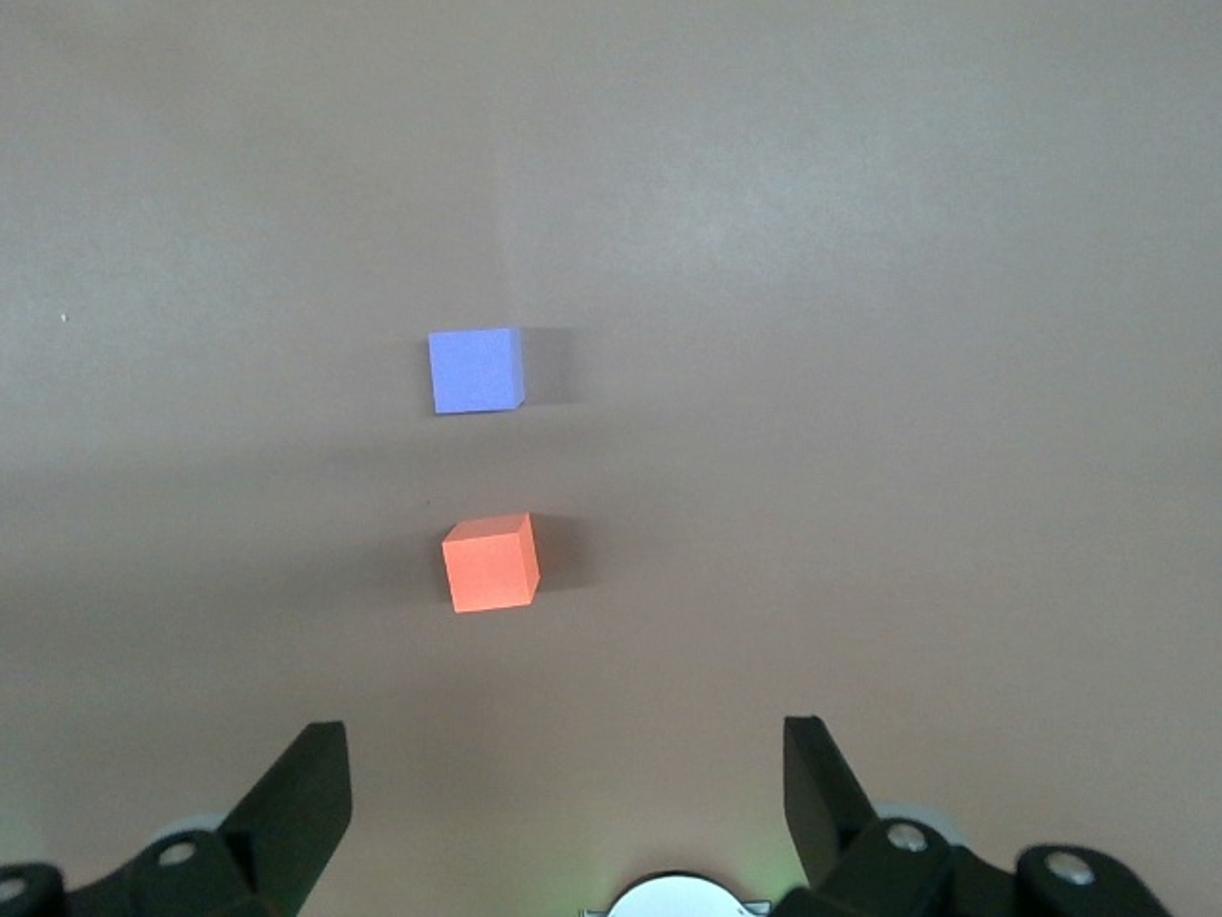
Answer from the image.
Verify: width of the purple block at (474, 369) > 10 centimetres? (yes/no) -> no
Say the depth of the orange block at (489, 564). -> 57.9 centimetres from the camera.
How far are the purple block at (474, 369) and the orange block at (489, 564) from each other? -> Just about 15.2 centimetres.
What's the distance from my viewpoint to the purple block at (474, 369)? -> That's 55.0 centimetres.
